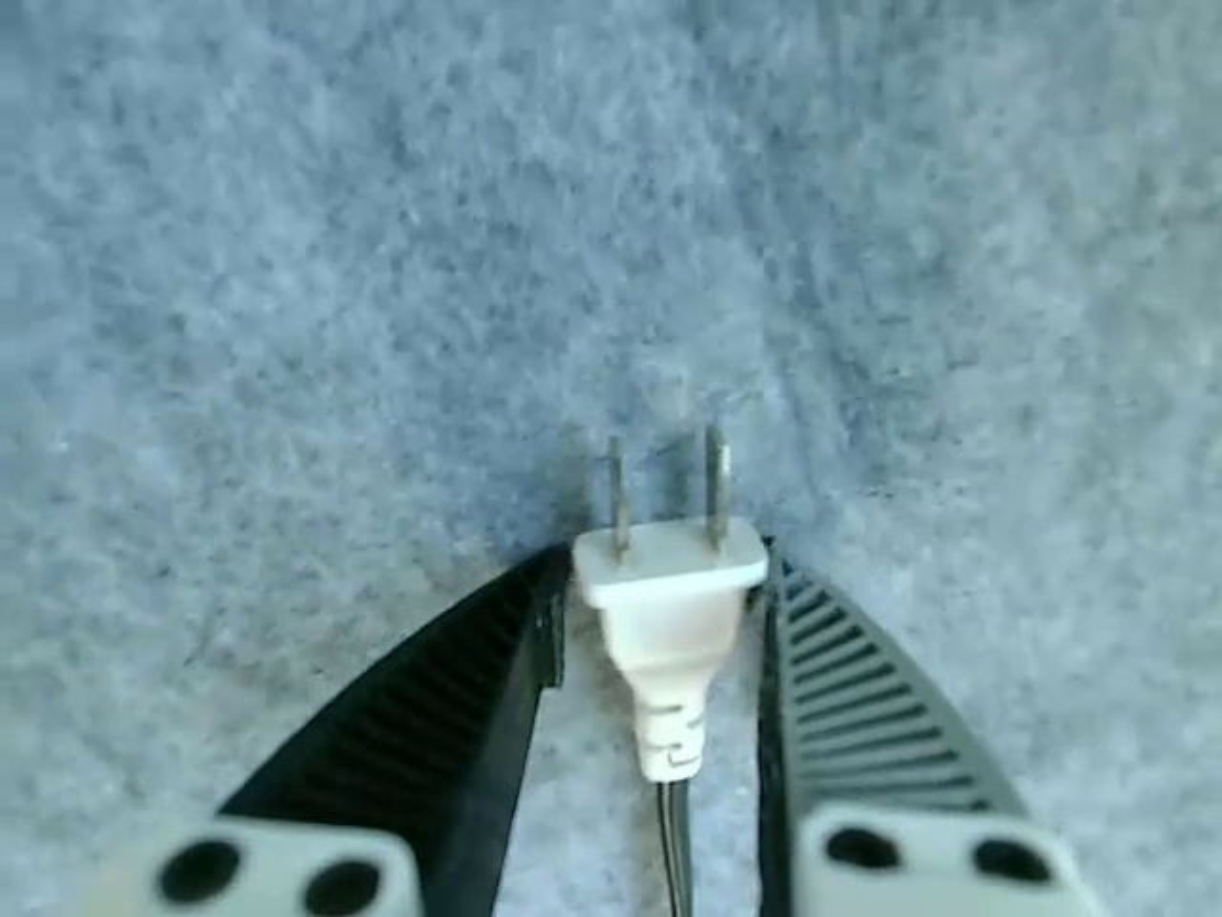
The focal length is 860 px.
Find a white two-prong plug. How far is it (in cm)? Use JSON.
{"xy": [669, 583], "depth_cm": 10.9}
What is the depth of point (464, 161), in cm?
9.8
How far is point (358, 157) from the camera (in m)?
0.098
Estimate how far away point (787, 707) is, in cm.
9.3
